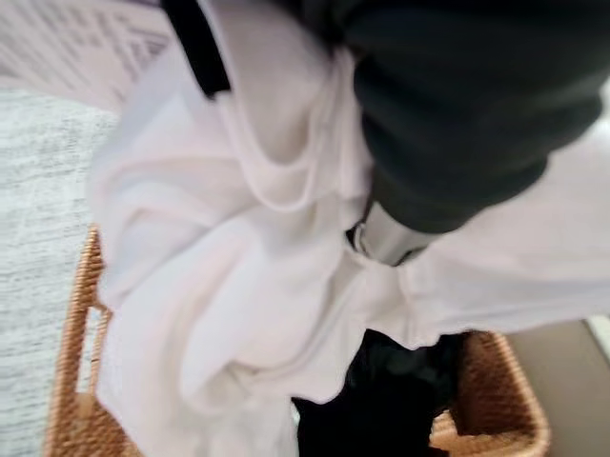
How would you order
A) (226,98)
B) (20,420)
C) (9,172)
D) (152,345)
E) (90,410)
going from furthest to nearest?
(9,172)
(20,420)
(90,410)
(152,345)
(226,98)

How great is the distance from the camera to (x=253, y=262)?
0.084 meters

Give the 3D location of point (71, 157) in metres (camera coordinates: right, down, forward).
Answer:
(-0.588, -0.217, 0.727)

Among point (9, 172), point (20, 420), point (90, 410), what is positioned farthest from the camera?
point (9, 172)

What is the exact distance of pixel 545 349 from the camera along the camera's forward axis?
0.297m

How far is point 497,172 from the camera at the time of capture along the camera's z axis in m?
0.066

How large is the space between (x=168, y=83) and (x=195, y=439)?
126 millimetres

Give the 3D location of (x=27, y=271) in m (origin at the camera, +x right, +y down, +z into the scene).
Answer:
(-0.603, 0.055, 0.629)

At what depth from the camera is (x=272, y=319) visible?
0.099 meters

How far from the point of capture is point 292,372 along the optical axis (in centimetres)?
10.8

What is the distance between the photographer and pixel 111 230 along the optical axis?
10.1 centimetres

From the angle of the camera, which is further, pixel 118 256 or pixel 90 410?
pixel 90 410

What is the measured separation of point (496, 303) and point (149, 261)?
129 millimetres

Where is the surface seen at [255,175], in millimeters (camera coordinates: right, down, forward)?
(-13, -17, 71)

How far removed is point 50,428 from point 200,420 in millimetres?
249

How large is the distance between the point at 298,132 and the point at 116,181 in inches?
2.58

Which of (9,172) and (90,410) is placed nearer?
(90,410)

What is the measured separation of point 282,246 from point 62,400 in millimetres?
316

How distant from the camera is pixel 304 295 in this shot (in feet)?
0.321

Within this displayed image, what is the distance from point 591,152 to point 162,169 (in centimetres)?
13.4

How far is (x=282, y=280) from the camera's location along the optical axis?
3.53 inches

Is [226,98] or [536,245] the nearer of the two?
[226,98]

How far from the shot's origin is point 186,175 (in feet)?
0.256
